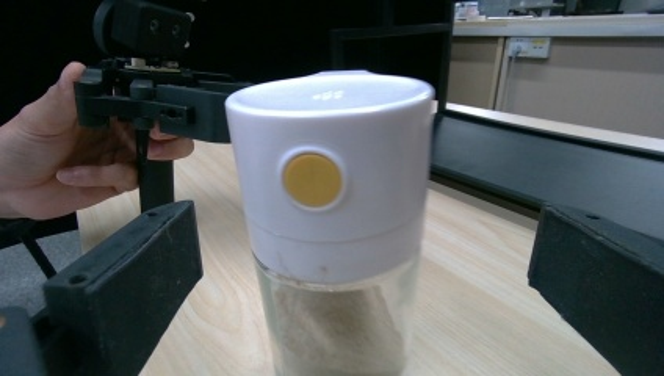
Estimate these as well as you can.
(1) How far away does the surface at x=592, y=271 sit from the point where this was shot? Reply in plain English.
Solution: The distance from the camera to the surface at x=592, y=271 is 72 millimeters.
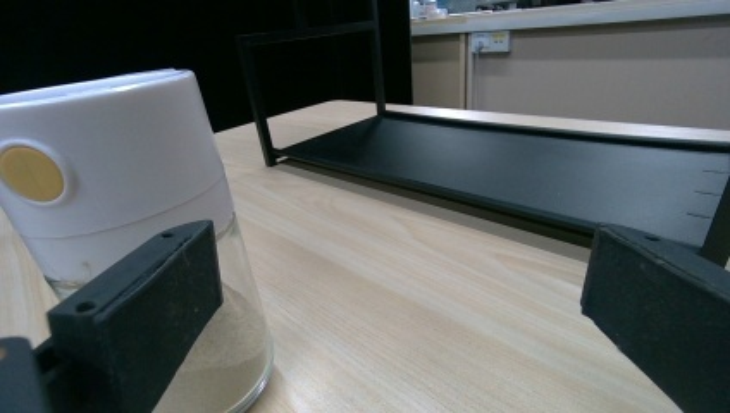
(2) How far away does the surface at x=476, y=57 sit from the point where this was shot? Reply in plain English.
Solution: The distance from the camera to the surface at x=476, y=57 is 1375 millimeters.
